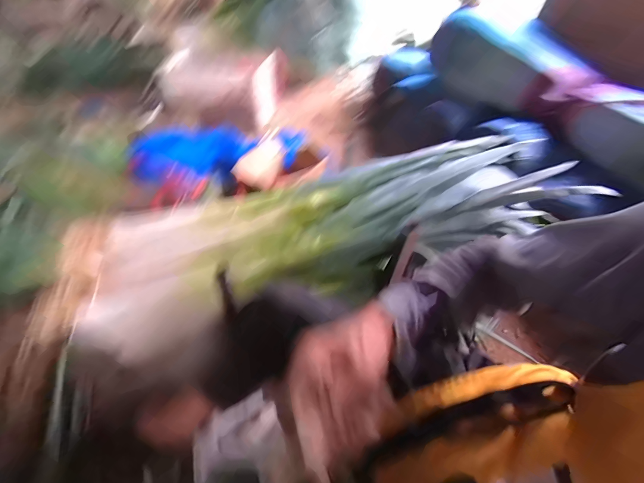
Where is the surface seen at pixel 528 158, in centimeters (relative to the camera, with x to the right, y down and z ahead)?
(71.5, -28.6, 102.9)

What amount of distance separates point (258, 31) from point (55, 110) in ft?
4.366

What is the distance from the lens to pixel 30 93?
1.891 meters

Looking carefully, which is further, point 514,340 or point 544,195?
point 514,340

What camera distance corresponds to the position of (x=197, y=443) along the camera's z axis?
0.666 metres

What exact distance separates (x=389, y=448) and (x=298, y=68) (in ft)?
6.625

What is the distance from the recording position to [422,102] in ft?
5.254

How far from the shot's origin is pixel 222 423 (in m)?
0.710

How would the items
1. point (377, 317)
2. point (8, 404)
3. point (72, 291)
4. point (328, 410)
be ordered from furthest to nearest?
point (8, 404) → point (72, 291) → point (377, 317) → point (328, 410)

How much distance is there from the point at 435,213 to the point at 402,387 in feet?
1.026

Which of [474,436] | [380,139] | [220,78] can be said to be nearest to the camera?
[474,436]

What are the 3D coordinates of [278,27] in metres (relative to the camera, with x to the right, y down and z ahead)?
(-0.262, -1.293, 1.795)

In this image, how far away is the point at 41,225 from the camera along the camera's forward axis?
958 millimetres

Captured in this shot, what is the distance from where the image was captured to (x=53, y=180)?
1.012 meters

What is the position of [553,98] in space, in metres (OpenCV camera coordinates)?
(0.819, -0.507, 1.055)

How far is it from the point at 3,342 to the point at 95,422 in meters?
0.391

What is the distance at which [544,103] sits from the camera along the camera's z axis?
108.3 centimetres

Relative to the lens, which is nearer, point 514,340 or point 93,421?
point 93,421

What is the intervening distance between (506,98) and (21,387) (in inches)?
71.11

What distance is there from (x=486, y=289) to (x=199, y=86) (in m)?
1.814

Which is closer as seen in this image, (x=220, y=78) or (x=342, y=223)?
(x=342, y=223)

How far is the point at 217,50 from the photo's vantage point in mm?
2042

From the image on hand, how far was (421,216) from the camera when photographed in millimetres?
566
